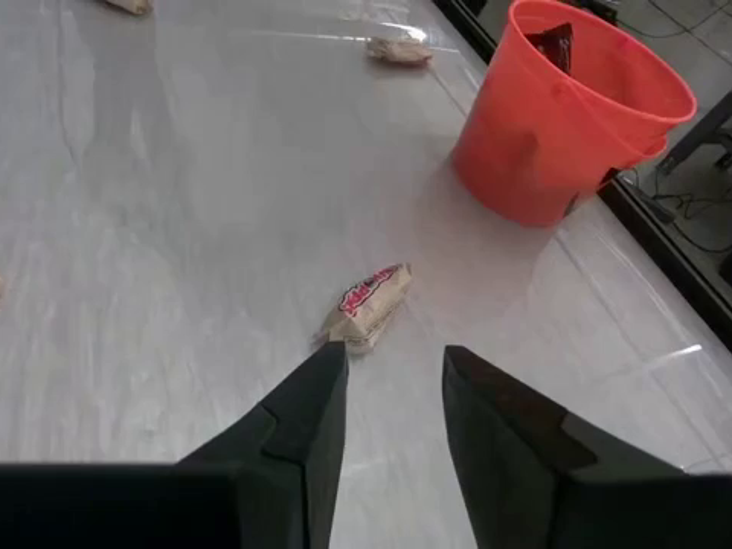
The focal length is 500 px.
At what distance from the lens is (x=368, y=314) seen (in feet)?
0.859

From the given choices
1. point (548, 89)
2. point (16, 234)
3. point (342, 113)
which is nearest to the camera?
point (16, 234)

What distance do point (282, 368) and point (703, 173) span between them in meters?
3.171

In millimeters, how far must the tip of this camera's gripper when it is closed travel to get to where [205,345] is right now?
154

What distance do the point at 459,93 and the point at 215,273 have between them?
1.078 feet

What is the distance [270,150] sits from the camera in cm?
34.1

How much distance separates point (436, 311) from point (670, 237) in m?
0.246

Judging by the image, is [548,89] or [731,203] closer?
[548,89]

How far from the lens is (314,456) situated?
0.062 meters

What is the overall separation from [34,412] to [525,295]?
0.931 feet

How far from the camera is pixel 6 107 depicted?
0.284 m

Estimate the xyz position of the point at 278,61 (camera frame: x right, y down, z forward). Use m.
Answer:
(-0.074, -0.178, 0.413)

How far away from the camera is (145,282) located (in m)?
0.246

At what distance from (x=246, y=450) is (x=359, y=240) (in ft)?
0.855

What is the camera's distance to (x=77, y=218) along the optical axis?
25.5 centimetres

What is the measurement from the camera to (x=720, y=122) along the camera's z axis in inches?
104.83

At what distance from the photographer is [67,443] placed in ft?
0.628

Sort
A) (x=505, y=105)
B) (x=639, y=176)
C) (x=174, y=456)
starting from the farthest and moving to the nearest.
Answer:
(x=639, y=176)
(x=505, y=105)
(x=174, y=456)

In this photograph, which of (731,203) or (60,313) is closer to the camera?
(60,313)

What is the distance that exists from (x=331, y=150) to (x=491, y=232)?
132mm

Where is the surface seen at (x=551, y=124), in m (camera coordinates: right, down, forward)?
(0.117, -0.095, 0.318)

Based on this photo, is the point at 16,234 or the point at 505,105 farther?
the point at 505,105

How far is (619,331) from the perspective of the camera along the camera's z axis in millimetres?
350

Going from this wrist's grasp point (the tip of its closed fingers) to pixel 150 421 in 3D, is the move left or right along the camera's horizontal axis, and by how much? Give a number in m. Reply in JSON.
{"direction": "left", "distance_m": 0.099}

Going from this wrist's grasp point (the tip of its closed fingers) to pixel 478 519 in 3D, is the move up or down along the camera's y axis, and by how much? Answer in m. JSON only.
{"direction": "down", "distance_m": 0.022}

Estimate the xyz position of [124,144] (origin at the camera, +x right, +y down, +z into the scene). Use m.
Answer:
(-0.148, -0.080, 0.298)

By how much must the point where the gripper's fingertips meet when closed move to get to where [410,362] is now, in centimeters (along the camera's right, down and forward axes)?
(1.8, 2.9, 16.4)
